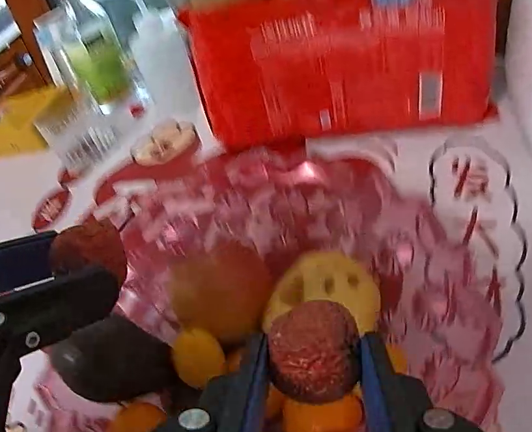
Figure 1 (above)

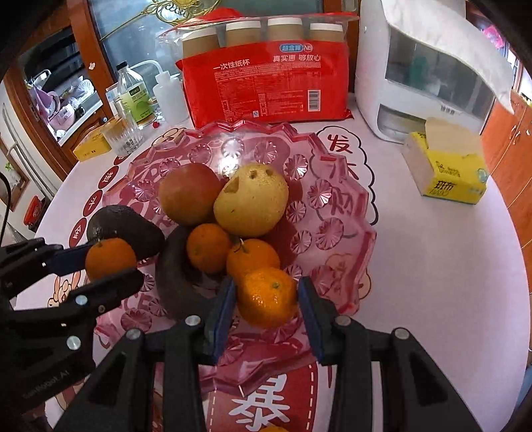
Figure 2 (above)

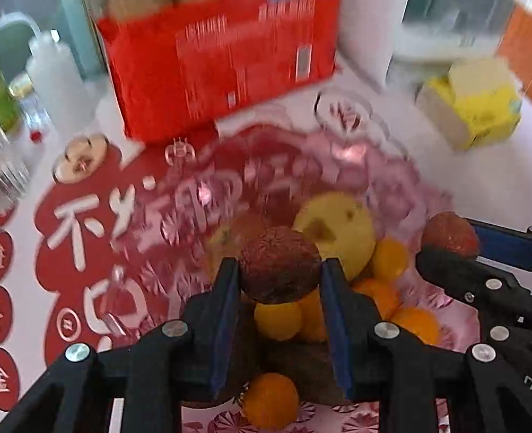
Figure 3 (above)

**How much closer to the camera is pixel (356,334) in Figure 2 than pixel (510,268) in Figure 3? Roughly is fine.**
198 mm

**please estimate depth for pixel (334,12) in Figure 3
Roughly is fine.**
326 mm

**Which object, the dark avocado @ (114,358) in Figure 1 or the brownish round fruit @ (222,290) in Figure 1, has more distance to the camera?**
the brownish round fruit

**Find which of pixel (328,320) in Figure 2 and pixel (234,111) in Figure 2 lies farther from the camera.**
pixel (234,111) in Figure 2

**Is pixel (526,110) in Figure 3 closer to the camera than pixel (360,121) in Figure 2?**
no

